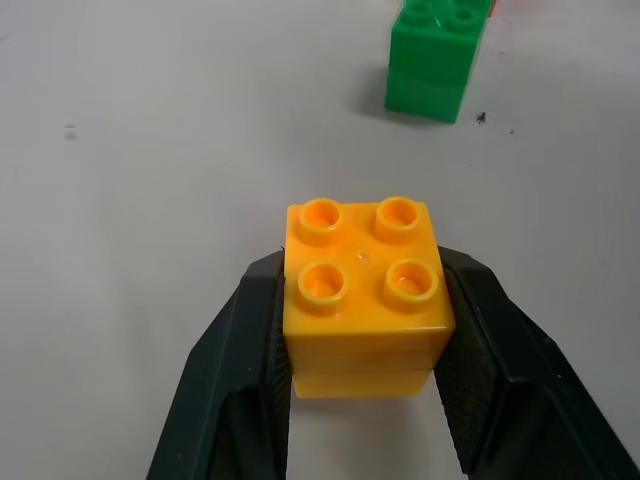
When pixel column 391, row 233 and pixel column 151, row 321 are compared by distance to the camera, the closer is pixel column 391, row 233.
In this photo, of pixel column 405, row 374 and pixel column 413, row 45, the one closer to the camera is pixel column 405, row 374.
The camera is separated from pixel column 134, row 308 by 123 millimeters.
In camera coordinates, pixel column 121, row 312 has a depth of 122 millimeters.
